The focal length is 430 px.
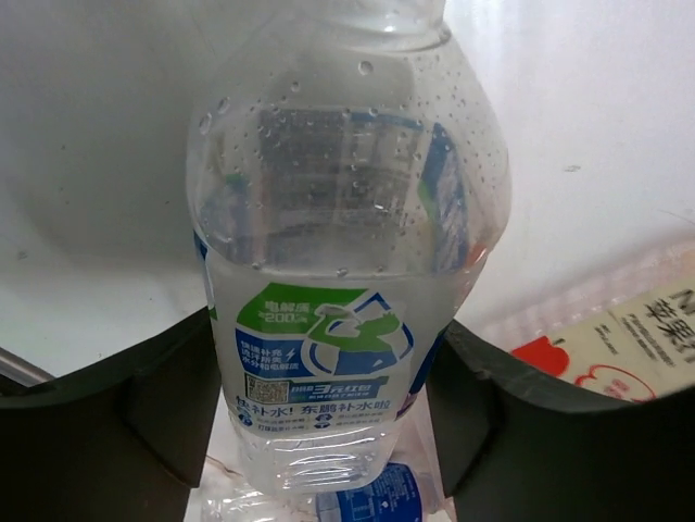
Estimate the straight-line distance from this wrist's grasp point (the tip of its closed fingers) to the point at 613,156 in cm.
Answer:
11.8

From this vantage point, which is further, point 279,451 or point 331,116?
point 279,451

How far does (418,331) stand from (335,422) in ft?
0.139

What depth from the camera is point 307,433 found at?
12.6 cm

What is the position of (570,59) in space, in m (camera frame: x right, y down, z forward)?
(0.067, -0.059, 0.122)

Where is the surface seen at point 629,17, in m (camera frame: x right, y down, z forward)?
(0.080, -0.068, 0.116)

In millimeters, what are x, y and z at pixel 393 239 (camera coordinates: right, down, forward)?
(12, -5, 91)

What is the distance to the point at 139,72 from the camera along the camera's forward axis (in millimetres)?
106

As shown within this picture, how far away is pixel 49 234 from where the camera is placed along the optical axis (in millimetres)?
137

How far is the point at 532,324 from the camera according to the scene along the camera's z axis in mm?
225

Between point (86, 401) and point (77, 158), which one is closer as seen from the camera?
point (86, 401)

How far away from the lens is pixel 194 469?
0.112m

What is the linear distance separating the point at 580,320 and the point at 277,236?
0.186m

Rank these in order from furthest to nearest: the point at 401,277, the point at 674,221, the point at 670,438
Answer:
the point at 674,221, the point at 401,277, the point at 670,438

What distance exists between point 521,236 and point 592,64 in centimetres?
7.0

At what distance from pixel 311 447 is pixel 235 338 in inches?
2.20

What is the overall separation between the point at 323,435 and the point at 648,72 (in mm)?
149

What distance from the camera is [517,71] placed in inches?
4.80

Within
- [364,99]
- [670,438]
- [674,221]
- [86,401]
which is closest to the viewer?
[670,438]

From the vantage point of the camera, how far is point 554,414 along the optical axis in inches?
2.10

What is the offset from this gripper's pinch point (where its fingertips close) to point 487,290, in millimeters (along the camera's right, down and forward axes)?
(75, -5, 51)

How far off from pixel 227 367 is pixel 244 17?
0.278 ft

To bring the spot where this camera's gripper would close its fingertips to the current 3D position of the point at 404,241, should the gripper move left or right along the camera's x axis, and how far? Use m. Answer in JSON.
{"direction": "right", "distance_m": 0.019}

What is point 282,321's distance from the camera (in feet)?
0.304

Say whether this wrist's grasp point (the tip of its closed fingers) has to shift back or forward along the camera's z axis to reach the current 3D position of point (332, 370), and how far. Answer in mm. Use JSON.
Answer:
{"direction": "back", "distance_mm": 44}

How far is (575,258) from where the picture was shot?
0.193m

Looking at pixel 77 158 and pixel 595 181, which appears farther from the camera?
pixel 595 181
